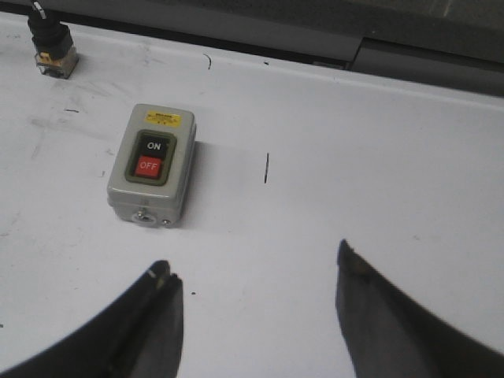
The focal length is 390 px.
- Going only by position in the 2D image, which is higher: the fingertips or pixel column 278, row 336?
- the fingertips
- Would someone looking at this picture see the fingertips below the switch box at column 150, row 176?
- yes
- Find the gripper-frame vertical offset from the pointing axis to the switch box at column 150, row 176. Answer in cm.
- down: 3.5 cm
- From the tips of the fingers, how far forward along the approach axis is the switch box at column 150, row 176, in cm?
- 19.1 cm
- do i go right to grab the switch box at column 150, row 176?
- no
